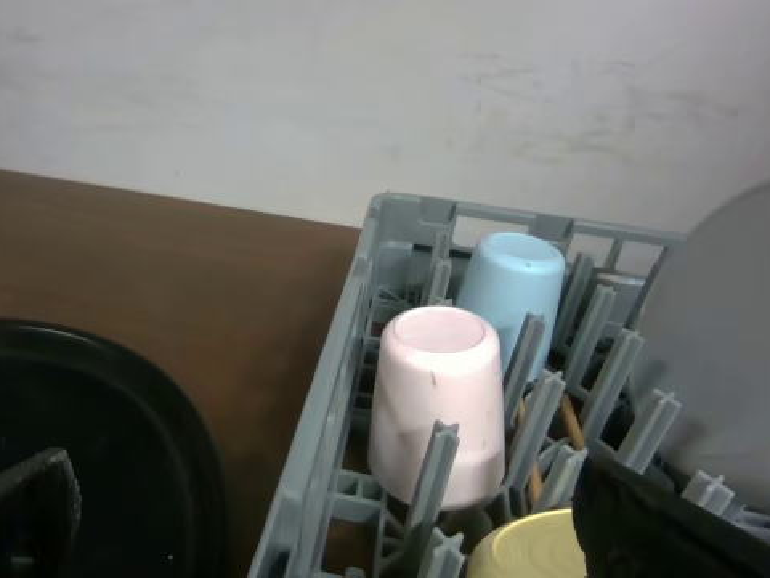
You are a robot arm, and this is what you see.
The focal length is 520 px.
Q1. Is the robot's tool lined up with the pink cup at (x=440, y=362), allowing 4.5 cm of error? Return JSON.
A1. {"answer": false}

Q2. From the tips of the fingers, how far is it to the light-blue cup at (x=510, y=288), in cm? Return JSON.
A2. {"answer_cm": 26.4}

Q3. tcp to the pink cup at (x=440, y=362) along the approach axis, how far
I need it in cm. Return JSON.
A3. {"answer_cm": 13.0}

